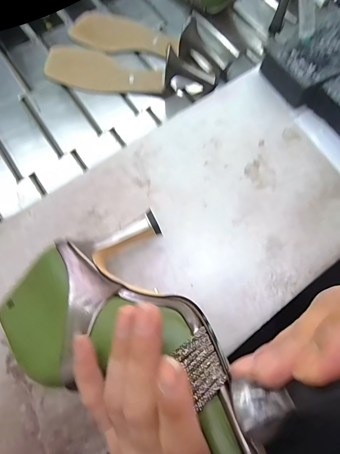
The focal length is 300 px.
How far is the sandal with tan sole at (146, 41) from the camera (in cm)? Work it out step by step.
Endpoints: (68, 31), (217, 62)
Physical span ~ 23.7 cm
Apparent span = sqrt((217 - 68)**2 + (62 - 31)**2) = 152 px
Depth = focal length * physical span / apparent span = 300 * 23.7 / 152 = 46.8 cm
